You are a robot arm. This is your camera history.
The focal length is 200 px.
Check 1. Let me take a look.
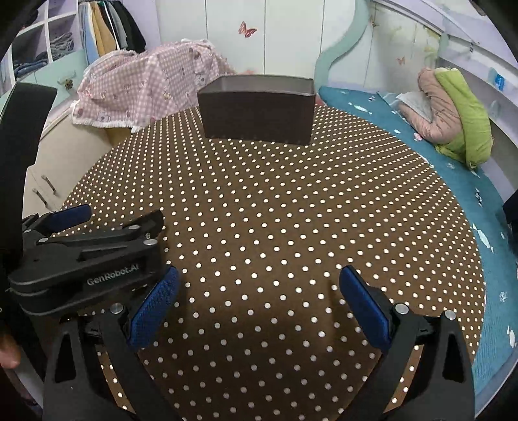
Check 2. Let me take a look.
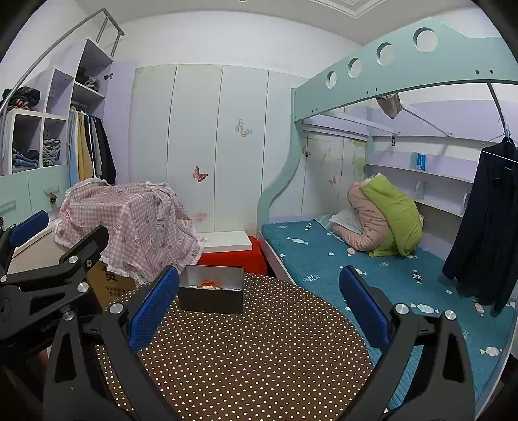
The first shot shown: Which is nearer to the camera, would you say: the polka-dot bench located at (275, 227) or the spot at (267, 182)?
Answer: polka-dot bench located at (275, 227)
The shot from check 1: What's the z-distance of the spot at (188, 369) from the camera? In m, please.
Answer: 0.093
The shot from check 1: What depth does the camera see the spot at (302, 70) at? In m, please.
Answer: 1.177
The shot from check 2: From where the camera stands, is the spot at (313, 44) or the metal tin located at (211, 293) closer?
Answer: metal tin located at (211, 293)
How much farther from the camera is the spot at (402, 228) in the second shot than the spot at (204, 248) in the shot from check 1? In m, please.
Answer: 0.936
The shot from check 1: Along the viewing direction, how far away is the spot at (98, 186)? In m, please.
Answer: 0.211
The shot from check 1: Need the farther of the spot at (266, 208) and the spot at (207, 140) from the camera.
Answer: spot at (207, 140)
